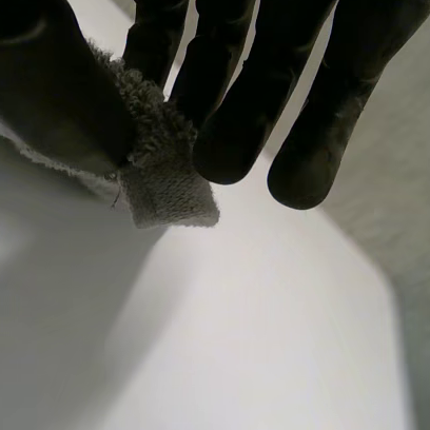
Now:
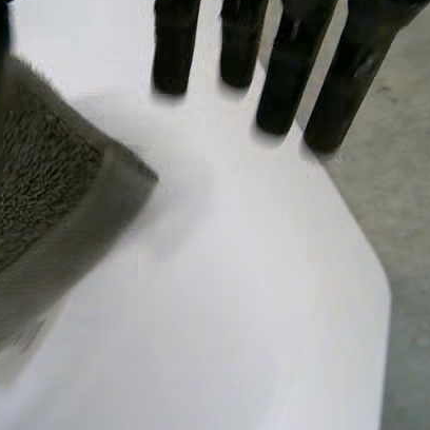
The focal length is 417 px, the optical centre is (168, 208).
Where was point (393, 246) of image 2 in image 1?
out of view
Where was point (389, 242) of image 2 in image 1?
out of view
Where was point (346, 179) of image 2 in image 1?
out of view
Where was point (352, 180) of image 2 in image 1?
out of view
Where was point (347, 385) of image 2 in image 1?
out of view
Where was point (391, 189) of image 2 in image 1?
out of view
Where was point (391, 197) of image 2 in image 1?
out of view
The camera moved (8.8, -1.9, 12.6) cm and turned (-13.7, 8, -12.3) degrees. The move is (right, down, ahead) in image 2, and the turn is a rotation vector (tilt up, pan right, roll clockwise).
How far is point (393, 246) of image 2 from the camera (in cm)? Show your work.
Same point in image 1: out of view, so can't triangulate
Depth: about 55.6 cm
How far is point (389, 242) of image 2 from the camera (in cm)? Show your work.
Same point in image 1: out of view, so can't triangulate
Depth: about 55.7 cm
